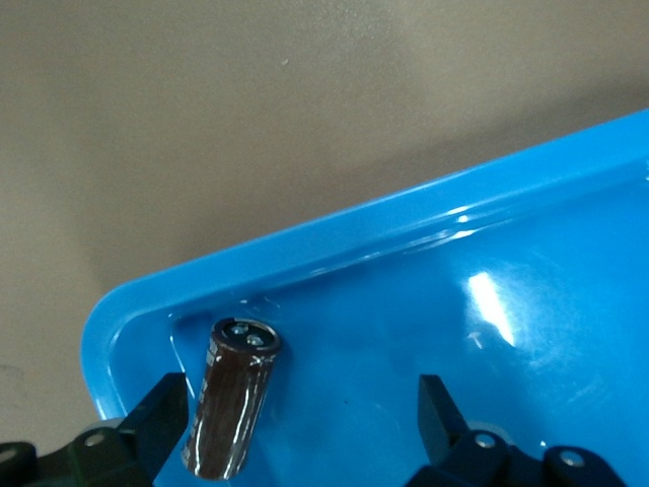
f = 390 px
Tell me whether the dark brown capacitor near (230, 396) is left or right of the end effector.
left

